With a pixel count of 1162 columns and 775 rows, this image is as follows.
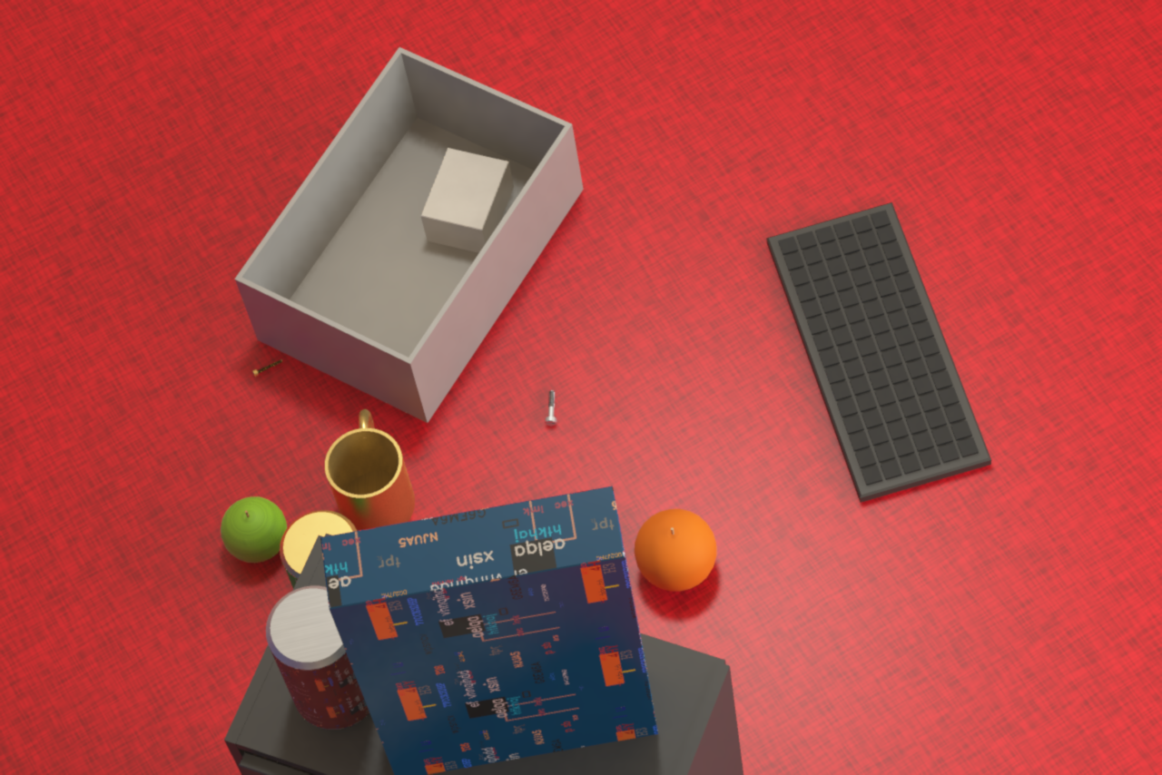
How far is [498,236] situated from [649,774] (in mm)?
833

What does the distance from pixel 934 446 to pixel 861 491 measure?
8.3 centimetres

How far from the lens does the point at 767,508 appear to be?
2.983 meters

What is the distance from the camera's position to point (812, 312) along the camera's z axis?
3060 mm

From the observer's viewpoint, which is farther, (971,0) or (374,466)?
(971,0)

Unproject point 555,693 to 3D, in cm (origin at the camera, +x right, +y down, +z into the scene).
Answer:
(-1.8, 21.8, 223.8)

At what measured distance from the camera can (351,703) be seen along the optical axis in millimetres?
2323

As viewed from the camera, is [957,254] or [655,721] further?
[957,254]

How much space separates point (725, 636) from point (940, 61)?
0.670 m

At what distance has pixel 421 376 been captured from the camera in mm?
2995

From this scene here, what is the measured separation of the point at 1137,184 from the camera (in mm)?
3114

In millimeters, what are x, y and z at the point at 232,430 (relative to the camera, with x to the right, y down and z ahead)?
(-340, 42, 3077)

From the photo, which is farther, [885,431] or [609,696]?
[885,431]

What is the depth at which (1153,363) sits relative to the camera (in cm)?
301.9

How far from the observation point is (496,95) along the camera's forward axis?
10.142 feet

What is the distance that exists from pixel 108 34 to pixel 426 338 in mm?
593

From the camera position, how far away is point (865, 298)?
306.2cm
